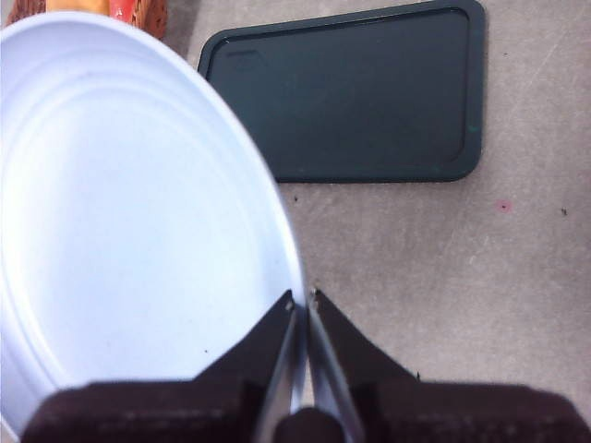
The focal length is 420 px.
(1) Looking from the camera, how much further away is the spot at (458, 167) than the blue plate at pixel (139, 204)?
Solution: 5.5 in.
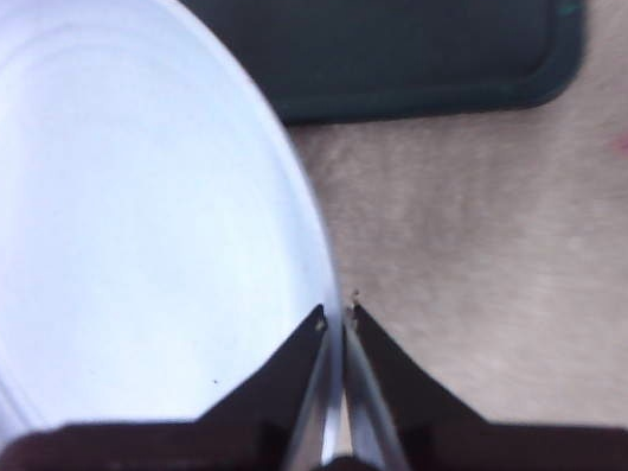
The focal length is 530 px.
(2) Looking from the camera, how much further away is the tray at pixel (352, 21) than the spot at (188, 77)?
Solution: 4.4 in.
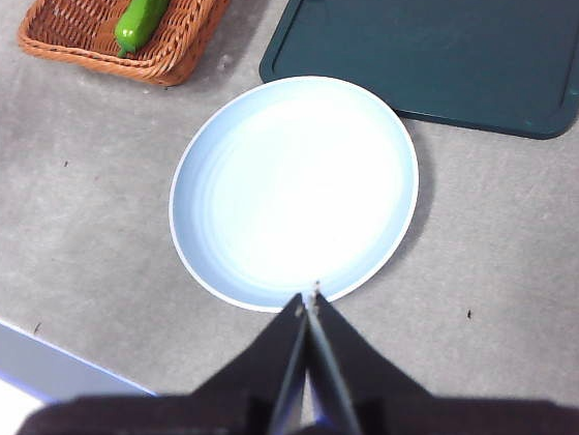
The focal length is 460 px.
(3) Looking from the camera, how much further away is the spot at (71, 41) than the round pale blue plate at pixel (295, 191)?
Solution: 4.4 in.
